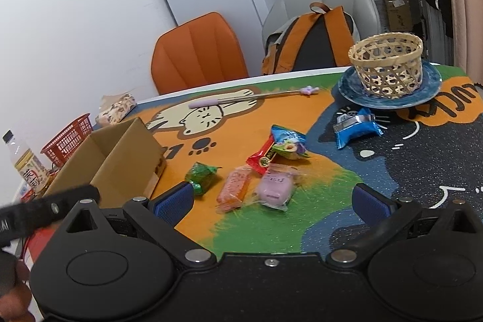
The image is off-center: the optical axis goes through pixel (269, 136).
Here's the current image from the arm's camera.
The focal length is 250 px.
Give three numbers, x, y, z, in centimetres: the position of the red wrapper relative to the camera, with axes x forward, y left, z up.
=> 30.8, 1.1, -4.2
